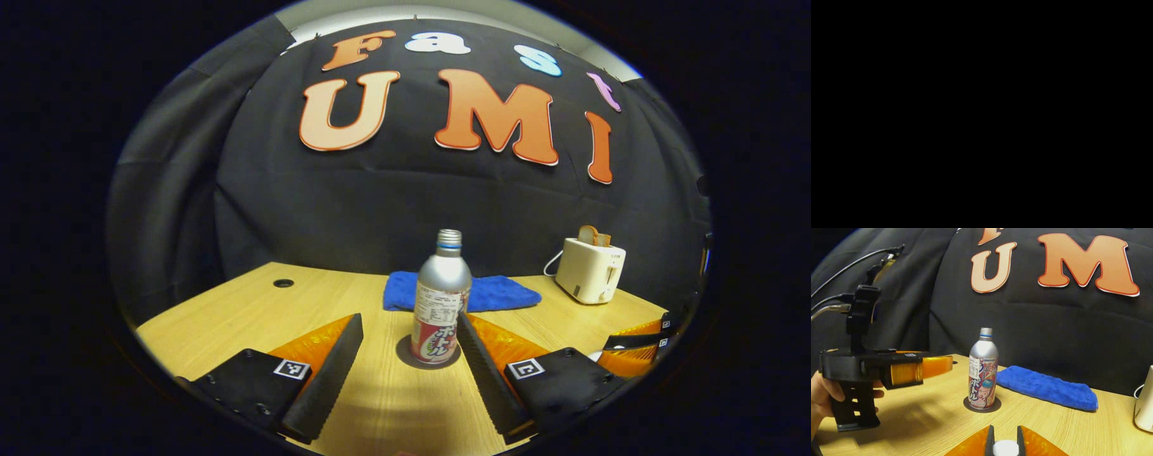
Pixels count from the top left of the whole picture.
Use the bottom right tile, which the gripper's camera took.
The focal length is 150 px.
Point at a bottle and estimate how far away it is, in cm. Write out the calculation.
Pixel: (983, 370)
Edges: (969, 368), (997, 369)
Size in pixels = √((997 − 969)² + (369 − 368)²) = 28 px
True size ≈ 5.7 cm
Distance = focal length × true size / size in pixels = 150 × 5.7 / 28 = 30.5 cm
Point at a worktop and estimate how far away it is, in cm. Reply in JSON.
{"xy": [1101, 444], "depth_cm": 20.4}
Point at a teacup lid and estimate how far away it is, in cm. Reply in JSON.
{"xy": [1006, 449], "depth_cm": 10.8}
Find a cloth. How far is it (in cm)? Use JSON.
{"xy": [1048, 387], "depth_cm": 44.3}
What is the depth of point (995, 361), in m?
0.30
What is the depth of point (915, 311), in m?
0.81
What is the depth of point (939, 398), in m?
0.36
